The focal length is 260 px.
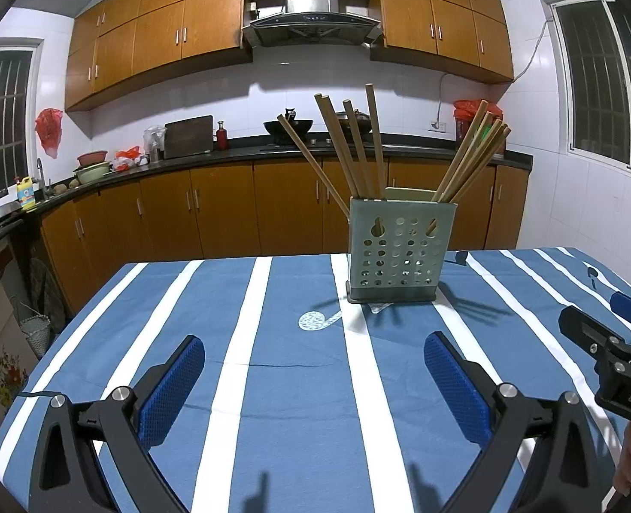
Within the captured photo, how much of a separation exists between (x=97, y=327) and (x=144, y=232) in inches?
57.78

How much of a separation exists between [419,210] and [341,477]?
0.920ft

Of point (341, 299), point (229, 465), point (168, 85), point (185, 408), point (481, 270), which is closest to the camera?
point (229, 465)

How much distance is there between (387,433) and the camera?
179mm

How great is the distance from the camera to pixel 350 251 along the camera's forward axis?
32.9 cm

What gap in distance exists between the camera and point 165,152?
171.4 cm

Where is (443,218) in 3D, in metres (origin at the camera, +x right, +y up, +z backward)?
(0.157, 0.046, -0.296)

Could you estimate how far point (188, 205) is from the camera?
143.1cm

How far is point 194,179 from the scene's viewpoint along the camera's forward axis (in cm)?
136.9

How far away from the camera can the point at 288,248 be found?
5.247ft

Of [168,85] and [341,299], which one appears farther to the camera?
[168,85]

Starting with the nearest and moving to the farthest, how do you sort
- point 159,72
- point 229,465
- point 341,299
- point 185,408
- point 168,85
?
point 229,465, point 185,408, point 341,299, point 159,72, point 168,85

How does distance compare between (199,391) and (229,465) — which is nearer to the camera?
(229,465)

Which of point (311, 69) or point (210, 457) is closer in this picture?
point (210, 457)

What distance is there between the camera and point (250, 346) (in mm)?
280

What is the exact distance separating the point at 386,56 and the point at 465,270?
1.807 metres

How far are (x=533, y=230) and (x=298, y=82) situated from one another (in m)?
2.064

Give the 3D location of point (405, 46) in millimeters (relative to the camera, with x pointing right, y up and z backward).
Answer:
(588, 1367, -1246)

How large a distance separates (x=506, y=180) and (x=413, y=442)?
1925 millimetres

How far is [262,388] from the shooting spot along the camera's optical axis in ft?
0.747

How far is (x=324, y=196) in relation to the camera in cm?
147.2

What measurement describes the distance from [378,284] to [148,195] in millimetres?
1581

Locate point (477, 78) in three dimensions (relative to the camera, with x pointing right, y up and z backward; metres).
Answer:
(1.374, 1.510, -1.549)
